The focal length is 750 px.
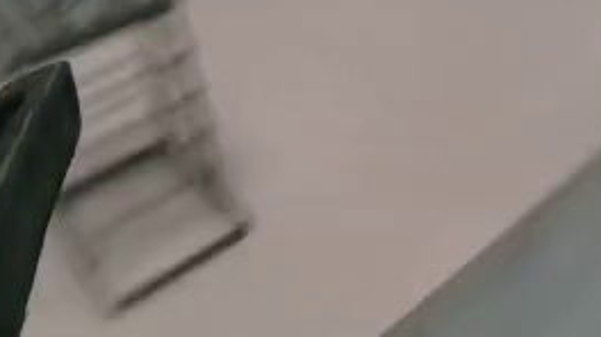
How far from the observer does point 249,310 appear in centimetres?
45.9

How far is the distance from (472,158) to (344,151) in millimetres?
97

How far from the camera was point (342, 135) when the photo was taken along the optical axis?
1.943 feet

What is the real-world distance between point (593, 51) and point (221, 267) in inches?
15.19

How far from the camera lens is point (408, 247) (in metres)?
0.489

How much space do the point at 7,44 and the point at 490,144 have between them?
0.345 meters

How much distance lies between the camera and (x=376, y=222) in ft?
1.672

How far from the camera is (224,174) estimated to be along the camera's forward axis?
1.862ft

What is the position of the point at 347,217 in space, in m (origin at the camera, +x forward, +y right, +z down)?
(0.516, 0.032, 0.034)

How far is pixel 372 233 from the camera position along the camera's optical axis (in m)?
0.502

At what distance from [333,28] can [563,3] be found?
9.08 inches

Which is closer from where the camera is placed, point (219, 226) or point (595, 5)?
point (219, 226)

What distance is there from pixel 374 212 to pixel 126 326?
0.180 meters

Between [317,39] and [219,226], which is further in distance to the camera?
[317,39]

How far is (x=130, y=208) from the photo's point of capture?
54.8 cm

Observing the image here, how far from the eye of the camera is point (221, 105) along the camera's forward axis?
2.138ft

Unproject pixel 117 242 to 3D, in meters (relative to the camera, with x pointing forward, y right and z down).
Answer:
(0.520, -0.128, 0.051)

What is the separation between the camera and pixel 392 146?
57.3 cm

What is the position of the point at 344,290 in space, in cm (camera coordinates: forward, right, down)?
(46.5, 2.7, 7.5)

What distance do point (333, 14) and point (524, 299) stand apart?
1.120 ft
